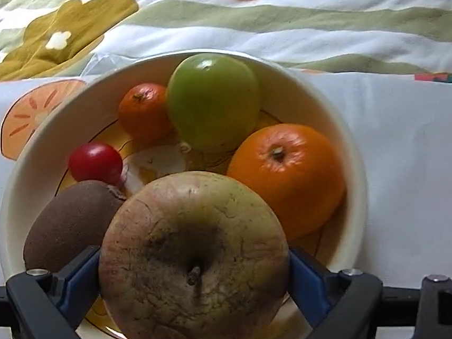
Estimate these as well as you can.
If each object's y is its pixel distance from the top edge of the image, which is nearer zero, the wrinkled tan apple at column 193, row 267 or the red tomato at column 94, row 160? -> The red tomato.
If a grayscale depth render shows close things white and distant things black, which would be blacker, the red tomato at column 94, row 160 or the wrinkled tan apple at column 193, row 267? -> The red tomato.
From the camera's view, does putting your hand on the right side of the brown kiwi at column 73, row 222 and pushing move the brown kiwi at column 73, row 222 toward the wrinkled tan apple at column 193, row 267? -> No.
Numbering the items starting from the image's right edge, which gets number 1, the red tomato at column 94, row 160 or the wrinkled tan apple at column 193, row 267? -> The wrinkled tan apple.
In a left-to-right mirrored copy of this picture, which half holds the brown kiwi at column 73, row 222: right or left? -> Right.
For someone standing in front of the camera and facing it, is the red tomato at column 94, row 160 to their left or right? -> Right.
